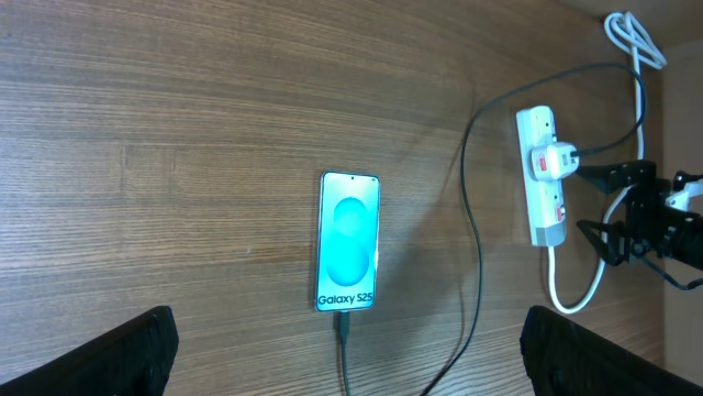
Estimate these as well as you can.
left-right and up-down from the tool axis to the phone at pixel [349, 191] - Left: 0.3cm / down: 9.0cm.
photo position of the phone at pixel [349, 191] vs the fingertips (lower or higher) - Higher.
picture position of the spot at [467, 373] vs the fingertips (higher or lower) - Lower.
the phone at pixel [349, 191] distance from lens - 38.3cm.
